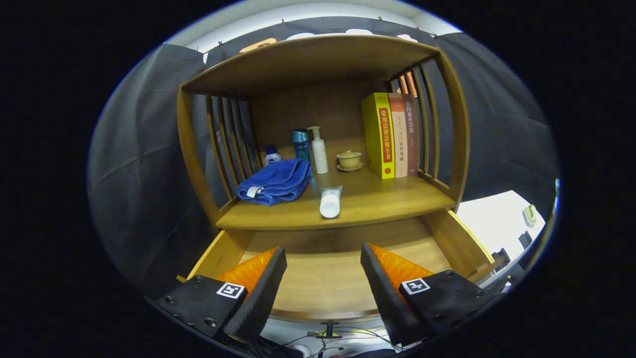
1. Which is the closer of the two, the saucer at (350, 170) or the folded blue towel at (276, 181)?
The folded blue towel.
2. From where this photo was taken, how far away is the white tube at (331, 201)?
27.2 cm.
3. Does the blue cap at (270, 149) appear deeper in the image than the wooden drawer at (323, 278)? True or false?
True.
4. Depth estimate for the white pump bottle at (319, 150), please.
51.1 cm.
